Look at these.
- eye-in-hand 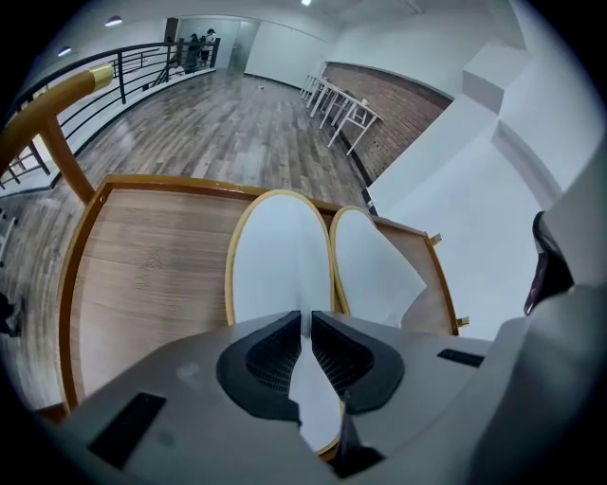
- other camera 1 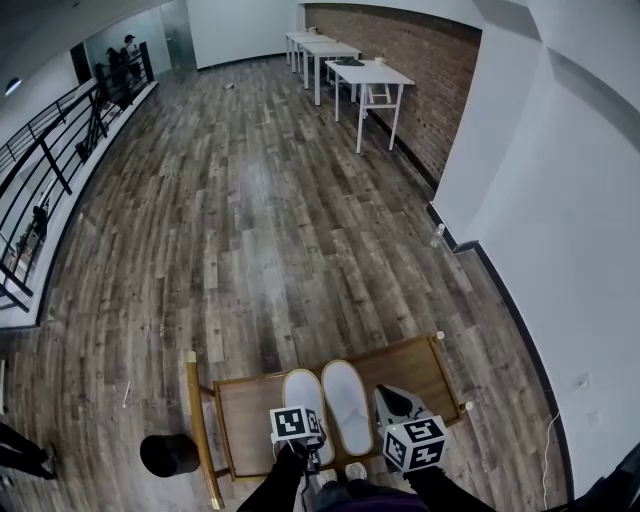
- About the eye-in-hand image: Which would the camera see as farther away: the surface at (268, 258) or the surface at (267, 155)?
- The surface at (267, 155)
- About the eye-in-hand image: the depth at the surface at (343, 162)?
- 181.9 cm
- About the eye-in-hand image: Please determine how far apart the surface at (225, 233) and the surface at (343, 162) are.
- 210.5 cm
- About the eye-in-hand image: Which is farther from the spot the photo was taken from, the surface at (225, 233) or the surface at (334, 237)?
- The surface at (334, 237)
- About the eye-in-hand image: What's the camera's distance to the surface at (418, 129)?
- 106.5 cm
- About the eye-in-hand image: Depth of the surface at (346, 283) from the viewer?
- 15.6 cm
